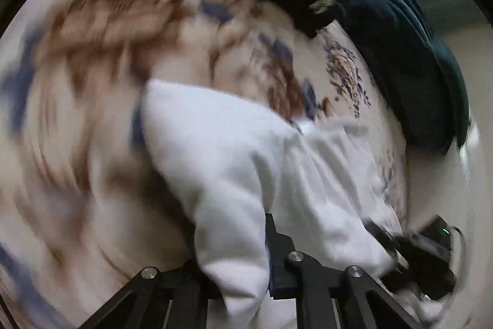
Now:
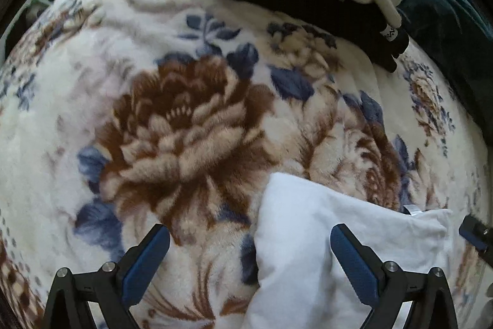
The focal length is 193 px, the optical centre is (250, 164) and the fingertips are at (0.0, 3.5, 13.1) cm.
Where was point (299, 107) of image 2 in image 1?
[216, 25]
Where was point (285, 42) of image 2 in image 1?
out of view
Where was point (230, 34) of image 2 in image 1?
out of view
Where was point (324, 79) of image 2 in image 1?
[243, 14]
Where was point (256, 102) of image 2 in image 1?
[181, 14]
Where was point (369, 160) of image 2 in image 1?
[272, 79]
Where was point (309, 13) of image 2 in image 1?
out of view
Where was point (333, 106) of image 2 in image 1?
[245, 33]
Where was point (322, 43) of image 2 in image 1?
out of view
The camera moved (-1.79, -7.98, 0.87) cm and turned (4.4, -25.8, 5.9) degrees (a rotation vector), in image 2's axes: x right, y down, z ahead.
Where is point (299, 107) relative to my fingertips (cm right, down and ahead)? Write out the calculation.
Match in image 1: (216, 25)
Lens distortion: too large to triangulate
Depth ≈ 16.6 cm
Right of the camera ≈ 4.5 cm
Down from the camera ≈ -5.2 cm
Offset = (right, down, depth) - fingertips = (4.5, -5.2, 16.6) - (0.0, 3.5, 13.1) = (4.5, -8.7, 3.5) cm
Would the fingertips close on that exact spot? no
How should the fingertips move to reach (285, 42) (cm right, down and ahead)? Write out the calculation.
Match in image 1: out of view, so can't triangulate
Depth ≈ 18.5 cm
Right of the camera ≈ 4.1 cm
Down from the camera ≈ -13.9 cm
Offset = (right, down, depth) - fingertips = (4.1, -13.9, 18.5) - (0.0, 3.5, 13.1) = (4.1, -17.4, 5.4) cm
Would the fingertips close on that exact spot? no
